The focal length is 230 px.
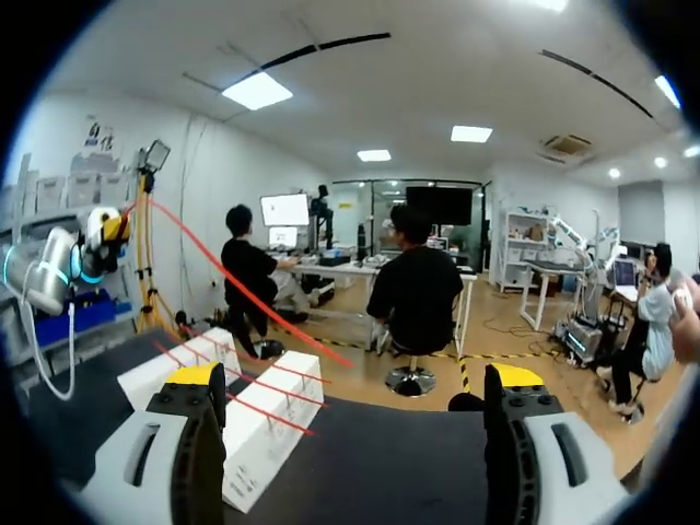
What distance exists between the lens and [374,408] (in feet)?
1.231

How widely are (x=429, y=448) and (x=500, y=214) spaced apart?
470.5cm

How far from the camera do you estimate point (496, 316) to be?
258.9 centimetres

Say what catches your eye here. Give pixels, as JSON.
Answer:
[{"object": "red tape", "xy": [244, 288]}]

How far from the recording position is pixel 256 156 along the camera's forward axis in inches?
125.93

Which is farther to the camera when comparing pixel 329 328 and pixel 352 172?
pixel 352 172

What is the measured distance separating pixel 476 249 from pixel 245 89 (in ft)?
18.560

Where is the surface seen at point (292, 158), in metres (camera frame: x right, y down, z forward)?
(-1.287, -2.238, 4.230)

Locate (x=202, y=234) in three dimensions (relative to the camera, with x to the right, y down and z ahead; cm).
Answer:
(-189.7, -40.8, 239.9)

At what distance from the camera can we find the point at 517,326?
2.215 meters

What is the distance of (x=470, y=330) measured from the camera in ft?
7.489

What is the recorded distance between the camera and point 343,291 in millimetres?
3961

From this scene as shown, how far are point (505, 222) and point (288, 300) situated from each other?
383.5cm

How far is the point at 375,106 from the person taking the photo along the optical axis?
7.909ft

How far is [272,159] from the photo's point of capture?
11.922 ft

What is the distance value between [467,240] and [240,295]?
527.1 centimetres

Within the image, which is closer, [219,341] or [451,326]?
[219,341]

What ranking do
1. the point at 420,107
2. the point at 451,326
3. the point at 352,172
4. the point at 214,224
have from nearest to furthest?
the point at 451,326 < the point at 420,107 < the point at 214,224 < the point at 352,172
